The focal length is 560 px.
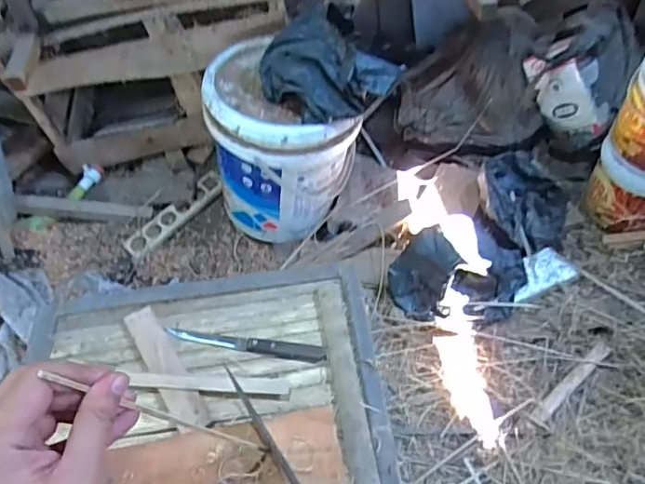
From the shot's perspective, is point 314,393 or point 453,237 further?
point 453,237

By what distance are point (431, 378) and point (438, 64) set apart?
0.873m

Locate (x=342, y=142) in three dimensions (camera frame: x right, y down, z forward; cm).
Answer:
(3.7, -18.9, 106.0)

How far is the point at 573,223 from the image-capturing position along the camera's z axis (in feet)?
4.033

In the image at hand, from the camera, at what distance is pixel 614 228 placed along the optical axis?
3.737 ft

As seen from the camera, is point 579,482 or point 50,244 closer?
point 579,482

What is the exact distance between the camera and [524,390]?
3.254ft

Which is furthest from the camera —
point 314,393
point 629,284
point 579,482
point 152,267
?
point 152,267

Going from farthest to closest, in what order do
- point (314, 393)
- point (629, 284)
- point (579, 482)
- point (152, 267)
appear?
point (152, 267) > point (629, 284) > point (579, 482) > point (314, 393)

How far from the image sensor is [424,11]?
1667 millimetres

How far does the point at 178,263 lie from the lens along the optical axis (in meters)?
1.238

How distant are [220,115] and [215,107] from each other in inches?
0.76

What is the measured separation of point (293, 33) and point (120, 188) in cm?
60.8

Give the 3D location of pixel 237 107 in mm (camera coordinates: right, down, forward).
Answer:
(-156, -247, 1023)

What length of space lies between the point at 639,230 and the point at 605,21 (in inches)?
20.28

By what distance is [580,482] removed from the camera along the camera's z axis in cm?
84.9

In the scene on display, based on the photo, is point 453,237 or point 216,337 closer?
point 216,337

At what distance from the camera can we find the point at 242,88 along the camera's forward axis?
3.462 ft

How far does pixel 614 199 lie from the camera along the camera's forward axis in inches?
44.91

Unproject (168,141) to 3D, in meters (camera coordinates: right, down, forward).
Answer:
(-0.375, -0.244, 1.358)

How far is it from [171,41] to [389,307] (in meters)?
0.702

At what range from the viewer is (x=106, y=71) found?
1.198 m

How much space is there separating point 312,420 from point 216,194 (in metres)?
0.831
